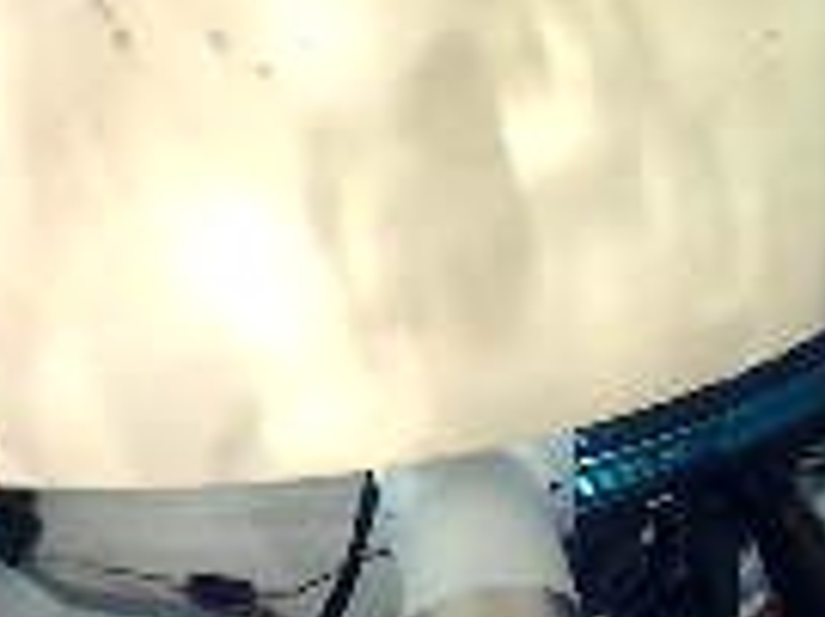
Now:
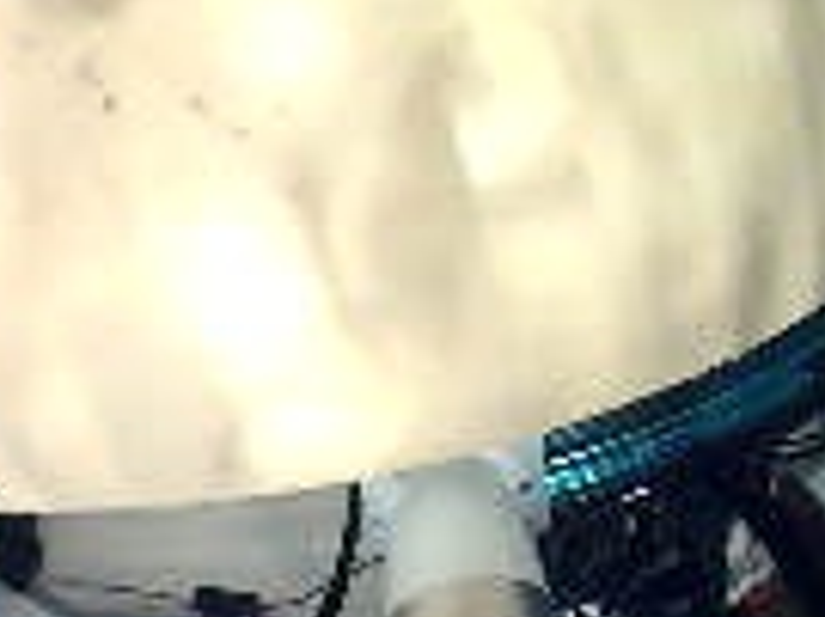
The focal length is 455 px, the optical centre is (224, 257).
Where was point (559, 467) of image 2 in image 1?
[588, 467]
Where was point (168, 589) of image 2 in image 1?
[164, 572]
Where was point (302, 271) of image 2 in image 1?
[329, 231]
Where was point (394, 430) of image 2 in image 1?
[410, 419]
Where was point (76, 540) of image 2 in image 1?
[73, 518]
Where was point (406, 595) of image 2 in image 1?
[429, 600]
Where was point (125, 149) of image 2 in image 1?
[138, 89]
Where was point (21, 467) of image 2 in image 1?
[16, 439]
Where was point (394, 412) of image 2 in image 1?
[421, 395]
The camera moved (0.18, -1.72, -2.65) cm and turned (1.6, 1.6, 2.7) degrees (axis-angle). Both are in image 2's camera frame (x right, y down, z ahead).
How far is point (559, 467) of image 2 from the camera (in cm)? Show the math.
In image 1: (588, 467)
Lens distortion: too large to triangulate
Depth: about 27.8 cm
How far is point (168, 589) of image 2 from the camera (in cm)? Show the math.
In image 1: (164, 572)
Lens distortion: too large to triangulate
Depth: about 131.3 cm
